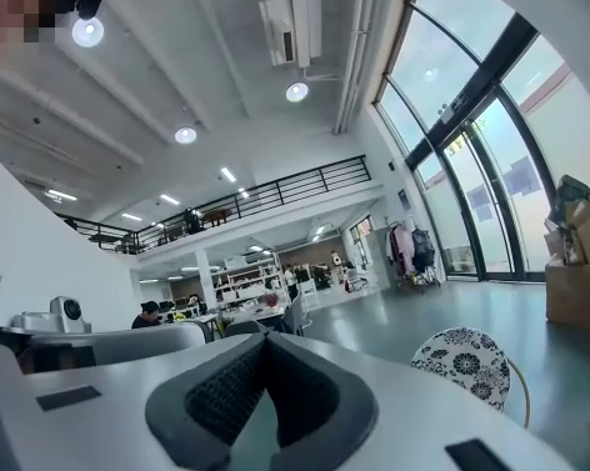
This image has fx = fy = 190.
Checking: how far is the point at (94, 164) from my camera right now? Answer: 139.8in
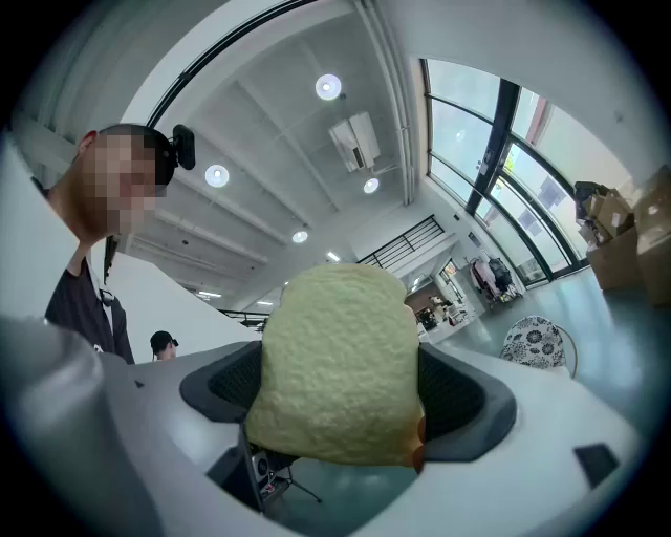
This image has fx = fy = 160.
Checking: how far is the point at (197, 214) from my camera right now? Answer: 145.9in
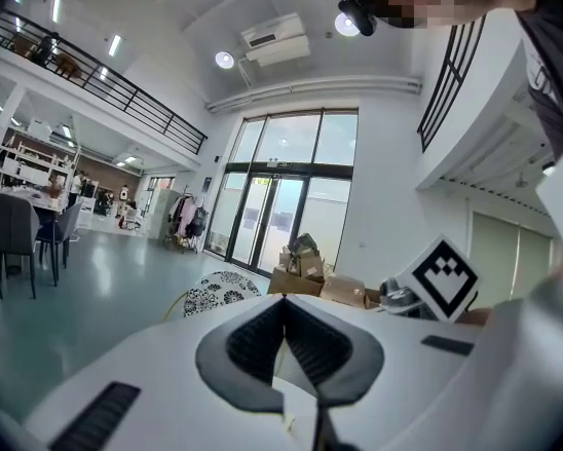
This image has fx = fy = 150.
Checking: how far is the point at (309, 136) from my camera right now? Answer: 139.4in
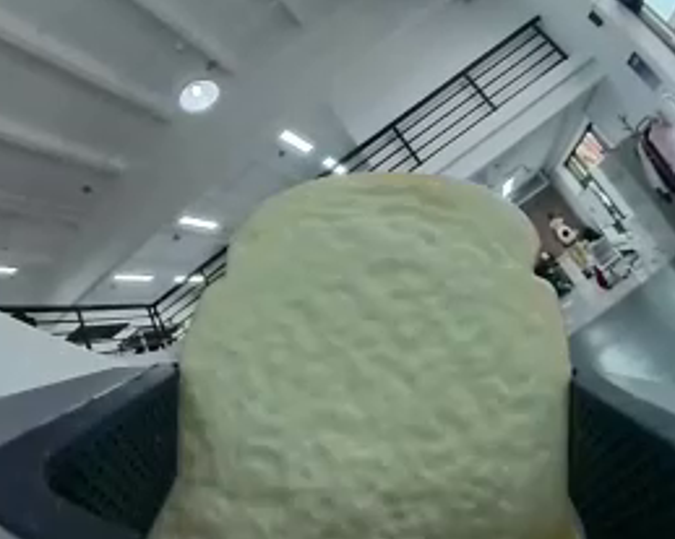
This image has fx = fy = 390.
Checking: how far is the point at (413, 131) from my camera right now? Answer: 201.1in
